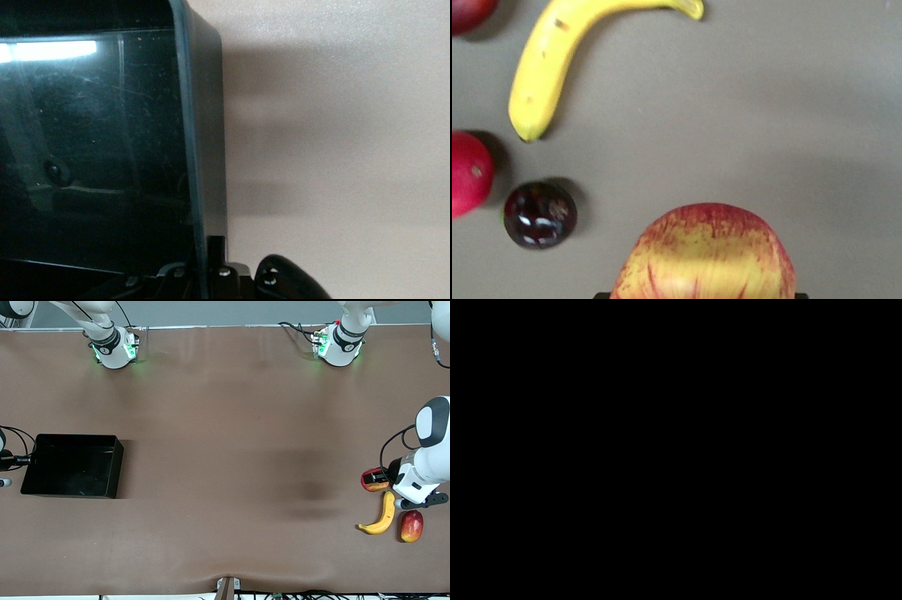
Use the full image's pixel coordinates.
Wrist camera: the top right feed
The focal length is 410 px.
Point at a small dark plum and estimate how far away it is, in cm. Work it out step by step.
Position in the image: (539, 213)
Edges: (540, 182), (540, 249)
Span in pixels = 249 − 182 = 67 px
Physical span ≈ 5.8 cm
Depth = focal length × physical span / span in pixels = 410 × 5.8 / 67 = 35.5 cm
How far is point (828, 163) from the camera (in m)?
0.38
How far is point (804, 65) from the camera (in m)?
0.36
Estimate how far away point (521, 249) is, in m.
0.40
